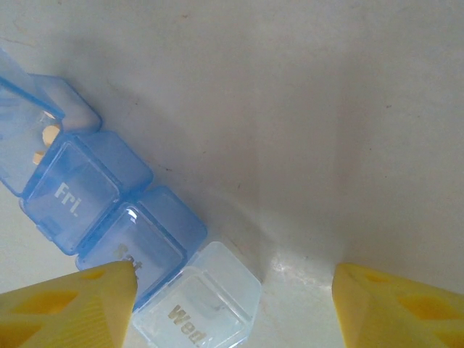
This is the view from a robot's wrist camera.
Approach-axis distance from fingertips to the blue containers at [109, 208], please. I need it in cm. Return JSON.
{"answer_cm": 1.0}
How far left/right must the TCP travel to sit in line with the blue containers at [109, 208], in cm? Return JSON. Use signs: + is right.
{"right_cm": -4.2}
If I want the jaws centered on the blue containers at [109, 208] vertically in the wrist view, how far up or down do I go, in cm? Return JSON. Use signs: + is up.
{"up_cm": 2.0}
